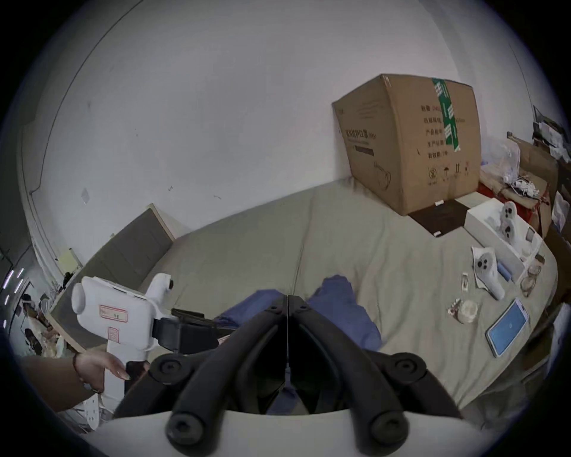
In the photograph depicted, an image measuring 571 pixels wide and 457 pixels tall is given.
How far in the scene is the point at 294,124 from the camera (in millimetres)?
893

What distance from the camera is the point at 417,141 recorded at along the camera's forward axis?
0.389 m

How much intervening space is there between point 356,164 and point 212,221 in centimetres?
107.0

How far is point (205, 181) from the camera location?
3.474 ft

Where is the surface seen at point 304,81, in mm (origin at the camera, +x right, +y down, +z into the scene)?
(112, -870, 750)

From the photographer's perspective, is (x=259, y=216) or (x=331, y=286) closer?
(x=331, y=286)

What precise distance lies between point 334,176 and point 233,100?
81.9 cm

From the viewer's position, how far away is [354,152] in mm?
828

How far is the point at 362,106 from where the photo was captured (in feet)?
1.708

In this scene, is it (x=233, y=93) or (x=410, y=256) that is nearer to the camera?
(x=410, y=256)

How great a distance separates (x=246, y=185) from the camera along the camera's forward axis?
1.086 m

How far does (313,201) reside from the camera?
0.886 metres

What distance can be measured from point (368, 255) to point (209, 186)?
1.062 m

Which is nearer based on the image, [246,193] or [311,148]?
[311,148]

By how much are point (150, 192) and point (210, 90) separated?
0.911m

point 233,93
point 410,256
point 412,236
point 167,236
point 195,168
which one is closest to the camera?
point 410,256

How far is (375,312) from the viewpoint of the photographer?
0.993 feet

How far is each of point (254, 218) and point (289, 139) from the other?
1.737 feet

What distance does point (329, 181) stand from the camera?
3.525 ft

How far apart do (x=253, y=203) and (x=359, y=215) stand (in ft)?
2.439

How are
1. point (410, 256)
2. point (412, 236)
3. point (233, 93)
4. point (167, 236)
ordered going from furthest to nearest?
point (167, 236) → point (233, 93) → point (412, 236) → point (410, 256)

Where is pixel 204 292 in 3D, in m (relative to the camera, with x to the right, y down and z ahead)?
(-0.297, 0.235, 0.546)

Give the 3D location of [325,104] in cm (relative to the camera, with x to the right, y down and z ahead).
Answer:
(24.1, -74.9, 82.4)
